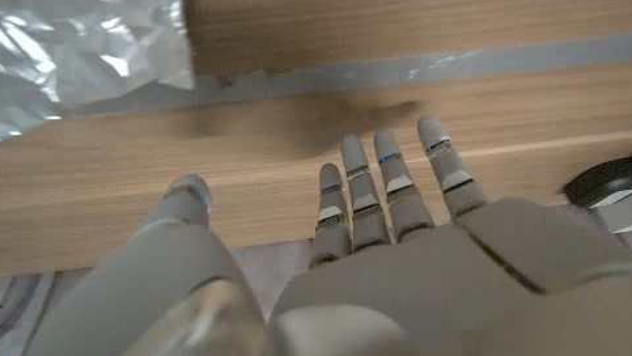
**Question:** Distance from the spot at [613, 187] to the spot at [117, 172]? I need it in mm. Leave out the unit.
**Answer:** 469

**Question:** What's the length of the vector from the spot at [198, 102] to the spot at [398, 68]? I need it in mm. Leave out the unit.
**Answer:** 114

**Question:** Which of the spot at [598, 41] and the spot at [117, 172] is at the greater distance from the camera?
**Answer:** spot at [117, 172]

